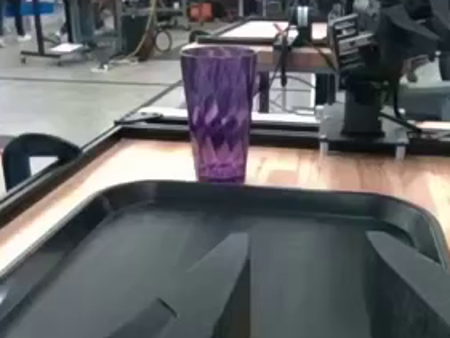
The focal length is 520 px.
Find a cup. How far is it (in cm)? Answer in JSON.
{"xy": [218, 66], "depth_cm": 56.0}
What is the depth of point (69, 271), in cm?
44.5
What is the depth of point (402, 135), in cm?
75.0
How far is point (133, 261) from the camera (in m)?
0.459
